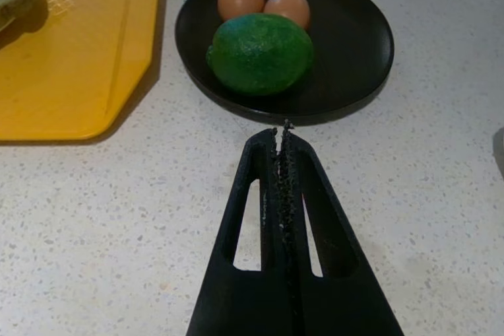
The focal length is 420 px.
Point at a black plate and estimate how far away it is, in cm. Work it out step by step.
Pixel: (349, 31)
Opposite edges: (175, 38), (393, 50)
Size in the image = √((393 - 175)² + (50 - 38)²) = 218 px
Actual size ≈ 19.8 cm
Distance from the camera = focal length · actual size / size in the image = 420 · 19.8 / 218 = 38.1 cm
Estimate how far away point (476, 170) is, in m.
0.345
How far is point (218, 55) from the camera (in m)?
0.329
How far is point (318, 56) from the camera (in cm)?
39.4
